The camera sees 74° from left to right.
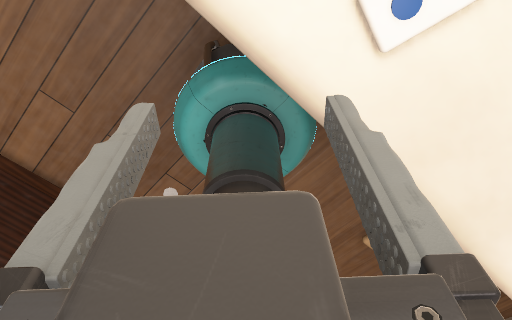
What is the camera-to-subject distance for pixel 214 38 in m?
1.09

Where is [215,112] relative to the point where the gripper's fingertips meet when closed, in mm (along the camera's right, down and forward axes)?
(-86, -88, 625)

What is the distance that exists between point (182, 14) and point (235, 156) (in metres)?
0.64

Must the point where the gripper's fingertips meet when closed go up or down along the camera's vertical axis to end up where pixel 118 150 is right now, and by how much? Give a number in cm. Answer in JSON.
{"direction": "down", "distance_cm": 1.9}

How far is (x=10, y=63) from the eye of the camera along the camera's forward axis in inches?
43.98

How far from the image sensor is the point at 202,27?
106.8 centimetres

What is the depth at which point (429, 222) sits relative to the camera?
0.291 ft

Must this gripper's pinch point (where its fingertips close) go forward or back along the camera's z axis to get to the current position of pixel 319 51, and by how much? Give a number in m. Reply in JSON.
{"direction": "forward", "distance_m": 0.183}

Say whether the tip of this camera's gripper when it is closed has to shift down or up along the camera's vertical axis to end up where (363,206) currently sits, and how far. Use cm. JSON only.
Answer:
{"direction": "down", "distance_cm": 3.7}

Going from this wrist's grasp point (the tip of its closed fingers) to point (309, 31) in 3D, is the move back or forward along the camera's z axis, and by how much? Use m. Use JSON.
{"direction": "forward", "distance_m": 0.172}

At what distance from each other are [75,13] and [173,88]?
358mm

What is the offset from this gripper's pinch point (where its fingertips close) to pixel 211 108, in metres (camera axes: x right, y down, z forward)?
(-0.095, -0.096, 0.620)

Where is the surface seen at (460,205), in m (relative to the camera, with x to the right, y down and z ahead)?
(0.279, 0.062, 0.468)

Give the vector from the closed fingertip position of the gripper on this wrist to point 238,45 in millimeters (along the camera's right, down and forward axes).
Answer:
(-12, -101, 203)

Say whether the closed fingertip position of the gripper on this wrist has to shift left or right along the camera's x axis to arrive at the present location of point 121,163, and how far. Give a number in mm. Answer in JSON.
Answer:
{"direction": "left", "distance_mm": 40}

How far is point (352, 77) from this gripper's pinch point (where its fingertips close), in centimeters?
23.7

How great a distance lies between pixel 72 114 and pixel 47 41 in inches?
9.97

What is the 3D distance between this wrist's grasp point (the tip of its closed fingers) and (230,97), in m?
0.62

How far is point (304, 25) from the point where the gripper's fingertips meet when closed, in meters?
0.21

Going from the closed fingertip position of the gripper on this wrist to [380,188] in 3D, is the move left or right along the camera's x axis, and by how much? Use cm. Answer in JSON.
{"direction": "right", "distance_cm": 4.4}
